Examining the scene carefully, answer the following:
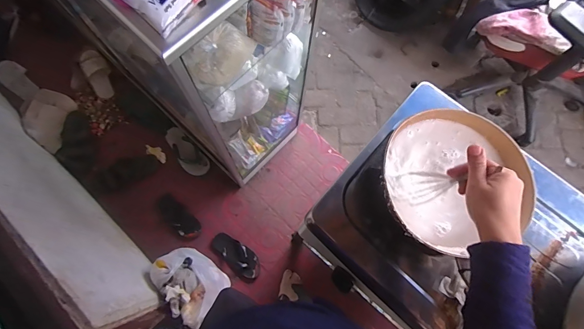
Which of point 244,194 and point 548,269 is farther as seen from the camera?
point 244,194

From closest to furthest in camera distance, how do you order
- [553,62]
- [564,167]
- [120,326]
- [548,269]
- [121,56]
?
1. [548,269]
2. [120,326]
3. [553,62]
4. [121,56]
5. [564,167]

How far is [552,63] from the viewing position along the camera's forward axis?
103.1 centimetres

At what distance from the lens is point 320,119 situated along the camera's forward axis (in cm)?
154.0

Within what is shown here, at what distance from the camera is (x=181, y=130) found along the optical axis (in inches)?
54.15

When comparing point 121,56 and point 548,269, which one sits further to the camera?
point 121,56

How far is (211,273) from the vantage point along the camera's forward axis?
3.815 feet

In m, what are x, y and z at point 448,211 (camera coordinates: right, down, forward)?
(0.256, 0.076, 0.522)

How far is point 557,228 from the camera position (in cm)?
58.5

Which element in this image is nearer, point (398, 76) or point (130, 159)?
point (130, 159)

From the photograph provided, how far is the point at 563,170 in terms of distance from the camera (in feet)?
4.810

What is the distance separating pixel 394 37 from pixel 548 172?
126.2 centimetres

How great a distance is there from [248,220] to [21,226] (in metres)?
0.733

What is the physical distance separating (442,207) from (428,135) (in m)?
0.124

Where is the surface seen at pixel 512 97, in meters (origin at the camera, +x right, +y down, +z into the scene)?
(1.053, -0.317, 1.524)

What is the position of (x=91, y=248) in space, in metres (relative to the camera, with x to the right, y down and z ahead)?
(-0.611, 0.256, 0.958)

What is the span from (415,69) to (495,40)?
1.518 ft

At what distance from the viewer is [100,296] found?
0.803 m

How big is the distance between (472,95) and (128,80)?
1.601m

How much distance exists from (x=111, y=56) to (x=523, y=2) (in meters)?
1.564

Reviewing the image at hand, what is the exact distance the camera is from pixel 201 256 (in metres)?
1.194

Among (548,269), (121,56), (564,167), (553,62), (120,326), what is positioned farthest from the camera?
(564,167)

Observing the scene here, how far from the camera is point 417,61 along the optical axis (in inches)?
63.20
